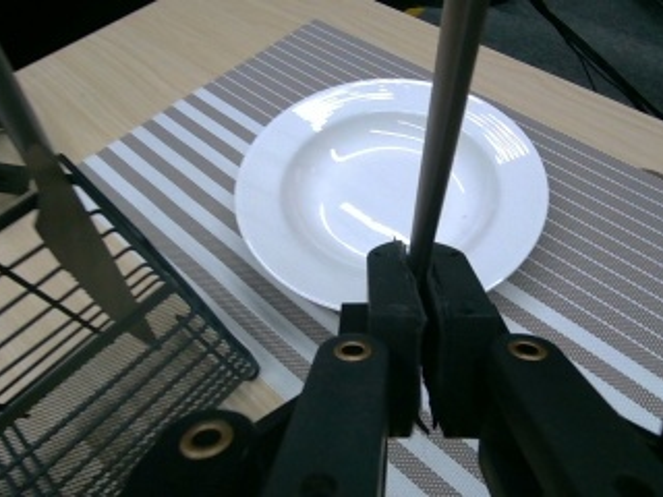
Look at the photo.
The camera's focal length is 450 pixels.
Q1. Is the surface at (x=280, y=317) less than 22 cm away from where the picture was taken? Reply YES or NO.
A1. NO.

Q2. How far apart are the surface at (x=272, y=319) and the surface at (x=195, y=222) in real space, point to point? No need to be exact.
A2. Approximately 11 cm.

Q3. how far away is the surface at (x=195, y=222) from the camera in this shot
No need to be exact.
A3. Approximately 35 cm.

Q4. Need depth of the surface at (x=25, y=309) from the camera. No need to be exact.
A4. Approximately 32 cm.

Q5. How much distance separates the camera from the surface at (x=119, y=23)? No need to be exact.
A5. Approximately 52 cm.

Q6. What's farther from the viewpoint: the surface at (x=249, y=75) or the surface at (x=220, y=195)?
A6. The surface at (x=249, y=75).

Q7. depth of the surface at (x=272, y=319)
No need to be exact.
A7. Approximately 30 cm.

